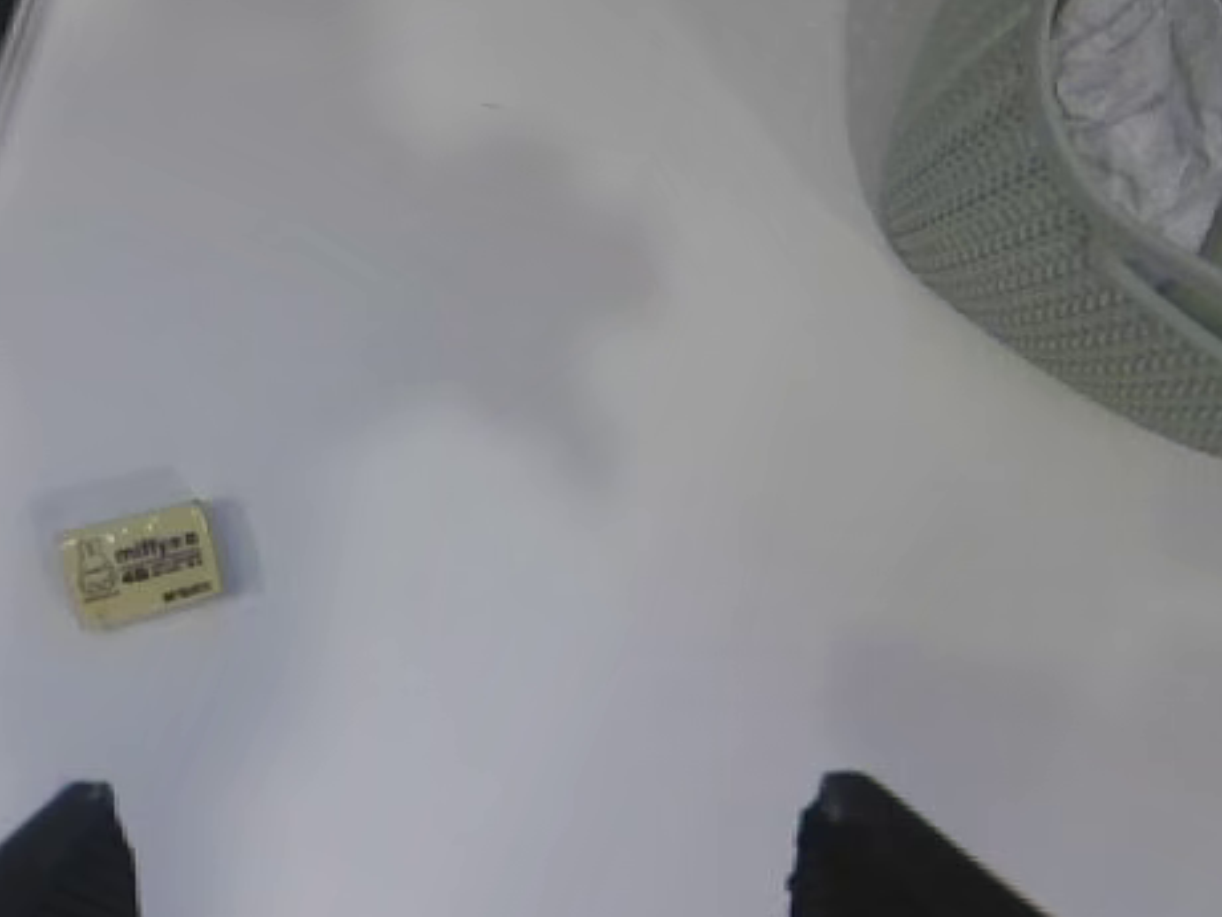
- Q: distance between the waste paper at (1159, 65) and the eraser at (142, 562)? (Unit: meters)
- 0.252 m
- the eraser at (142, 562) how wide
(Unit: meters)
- 0.022 m
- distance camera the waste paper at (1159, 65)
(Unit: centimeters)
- 29.4 cm
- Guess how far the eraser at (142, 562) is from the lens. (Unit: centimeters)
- 28.4 cm
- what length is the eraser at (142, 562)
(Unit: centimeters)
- 3.2 cm
